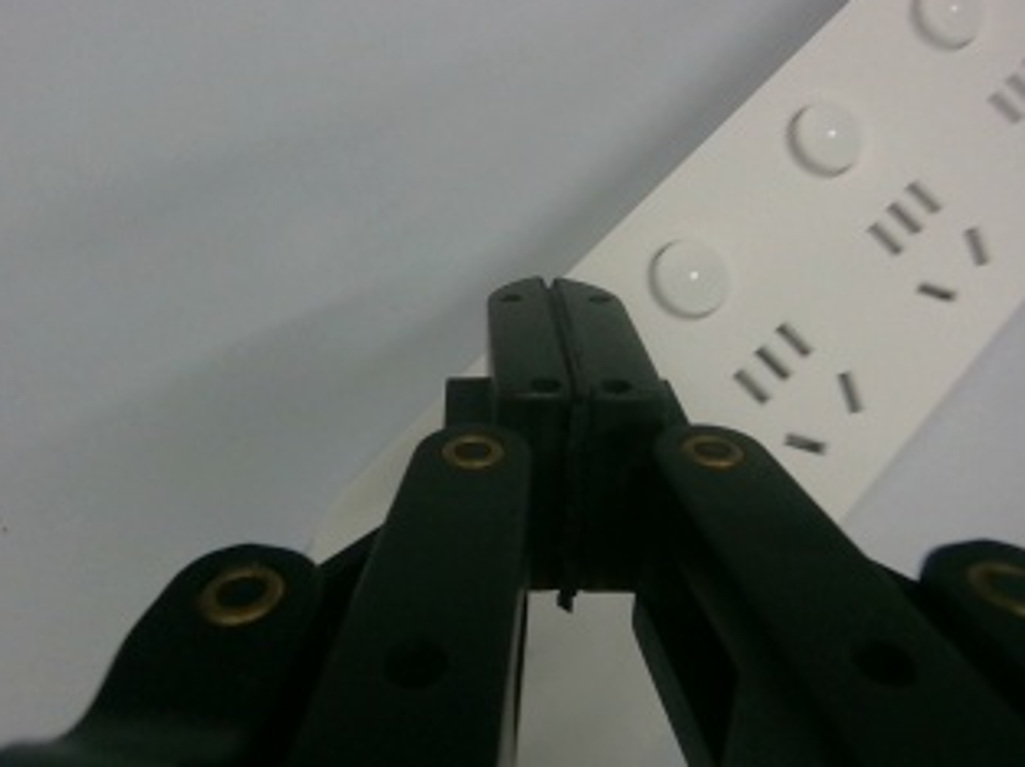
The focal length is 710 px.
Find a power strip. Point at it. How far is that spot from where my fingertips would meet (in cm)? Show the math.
Where the fingertips would meet: pixel (561, 386), depth ≈ 11.2 cm
Power strip: pixel (853, 276), depth ≈ 13.9 cm
Forward = object depth - fingertip depth = 13.9 - 11.2 = 2.7 cm
Right of the fingertips ≈ 6.0 cm
Down from the fingertips ≈ -2.1 cm
Straight-line distance = √(forward² + right² + down²) = √(2.7² + 6.0² + (-2.1)²) = 6.9 cm
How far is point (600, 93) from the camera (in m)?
0.172
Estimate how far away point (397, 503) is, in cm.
6.9
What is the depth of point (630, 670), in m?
0.119
